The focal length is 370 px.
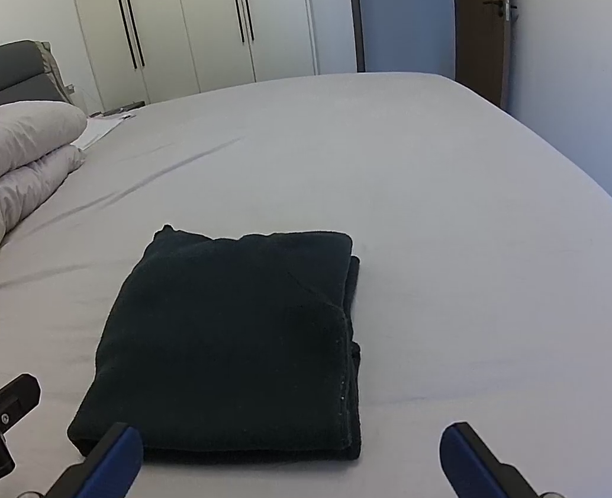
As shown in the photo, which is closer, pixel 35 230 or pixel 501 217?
pixel 501 217

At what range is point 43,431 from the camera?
26.3 centimetres

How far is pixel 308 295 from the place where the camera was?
339mm

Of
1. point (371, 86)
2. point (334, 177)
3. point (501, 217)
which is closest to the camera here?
point (501, 217)

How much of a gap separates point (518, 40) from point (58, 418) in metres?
2.748

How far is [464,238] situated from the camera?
0.442 m

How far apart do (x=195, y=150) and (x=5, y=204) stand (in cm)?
49.3

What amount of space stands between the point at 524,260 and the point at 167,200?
58.1cm

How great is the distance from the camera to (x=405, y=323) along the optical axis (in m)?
0.340

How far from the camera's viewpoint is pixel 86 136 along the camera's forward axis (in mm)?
1283

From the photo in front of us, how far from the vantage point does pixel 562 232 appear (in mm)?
434

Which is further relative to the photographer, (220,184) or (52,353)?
(220,184)

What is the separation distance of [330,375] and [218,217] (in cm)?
35.9

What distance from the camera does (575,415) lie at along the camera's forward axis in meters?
0.227

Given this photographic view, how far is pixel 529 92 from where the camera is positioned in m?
1.851

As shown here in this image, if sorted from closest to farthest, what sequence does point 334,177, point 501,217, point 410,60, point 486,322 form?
point 486,322 → point 501,217 → point 334,177 → point 410,60

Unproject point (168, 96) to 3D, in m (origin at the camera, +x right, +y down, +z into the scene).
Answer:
(-0.971, -1.158, 2.390)

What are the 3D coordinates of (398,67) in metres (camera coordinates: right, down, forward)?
(0.870, -1.748, 3.099)

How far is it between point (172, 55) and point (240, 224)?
2.306 meters

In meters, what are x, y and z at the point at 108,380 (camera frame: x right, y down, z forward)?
(-0.175, 0.111, 0.273)

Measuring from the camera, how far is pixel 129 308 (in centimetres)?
35.4

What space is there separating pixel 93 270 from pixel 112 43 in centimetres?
247.4

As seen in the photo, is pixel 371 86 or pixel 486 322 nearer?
pixel 486 322
